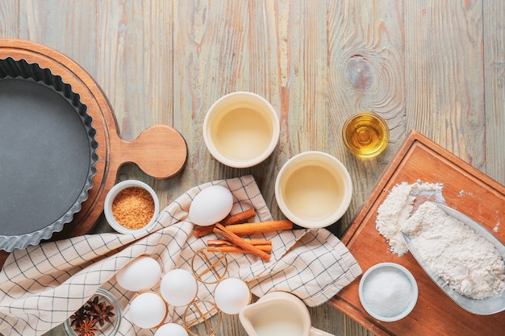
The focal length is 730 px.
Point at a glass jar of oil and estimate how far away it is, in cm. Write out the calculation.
Location: (365, 134)
Endpoints: (343, 127), (387, 141)
Size in the image = √((387 − 343)² + (141 − 127)²) = 46 px
Physical size ≈ 5.9 cm
Distance from the camera = focal length × physical size ÷ size in the image = 730 × 5.9 ÷ 46 = 93.6 cm
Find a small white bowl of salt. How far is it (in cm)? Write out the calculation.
Location: (388, 292)
Endpoints: (371, 267), (405, 316)
Size in the image = √((405 − 371)² + (316 − 267)²) = 60 px
Physical size ≈ 7.2 cm
Distance from the camera = focal length × physical size ÷ size in the image = 730 × 7.2 ÷ 60 = 87.6 cm
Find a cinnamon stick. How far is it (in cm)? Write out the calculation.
Location: (260, 227)
Endpoints: (228, 230), (292, 224)
Size in the image = √((292 − 228)² + (230 − 224)²) = 64 px
Physical size ≈ 8.0 cm
Distance from the camera = focal length × physical size ÷ size in the image = 730 × 8.0 ÷ 64 = 91.2 cm
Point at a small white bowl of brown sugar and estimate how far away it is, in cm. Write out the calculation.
Location: (131, 207)
Endpoints: (105, 215), (158, 199)
Size in the image = √((158 − 105)² + (215 − 199)²) = 55 px
Physical size ≈ 7.0 cm
Distance from the camera = focal length × physical size ÷ size in the image = 730 × 7.0 ÷ 55 = 92.9 cm
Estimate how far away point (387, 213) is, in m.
0.880
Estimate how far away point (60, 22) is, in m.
0.955
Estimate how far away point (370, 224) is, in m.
0.886
